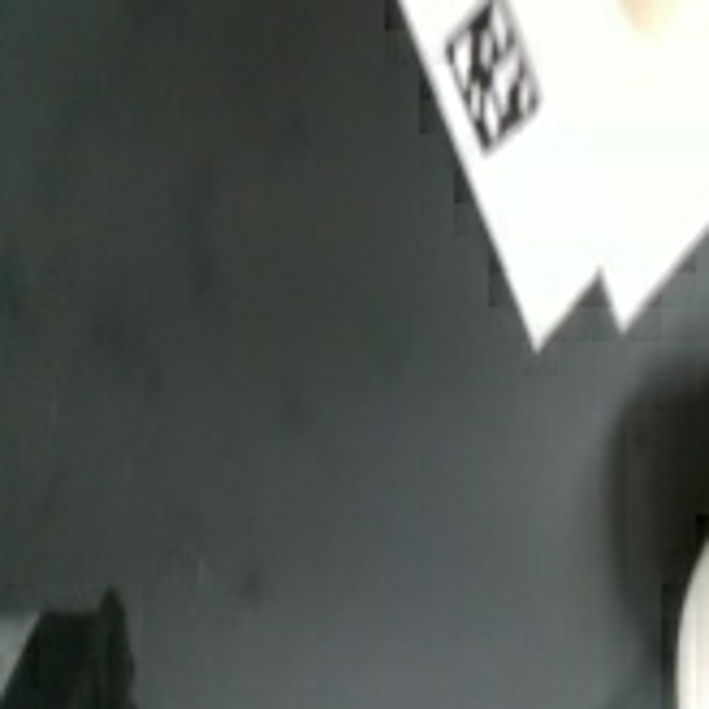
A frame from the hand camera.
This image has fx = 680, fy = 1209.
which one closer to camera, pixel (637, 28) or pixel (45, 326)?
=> pixel (637, 28)
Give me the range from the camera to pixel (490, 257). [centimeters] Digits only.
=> 19.4
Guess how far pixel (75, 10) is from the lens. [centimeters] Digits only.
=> 18.5
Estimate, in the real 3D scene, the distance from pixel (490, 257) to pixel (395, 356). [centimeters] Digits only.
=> 3.2
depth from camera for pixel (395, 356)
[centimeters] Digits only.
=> 20.0
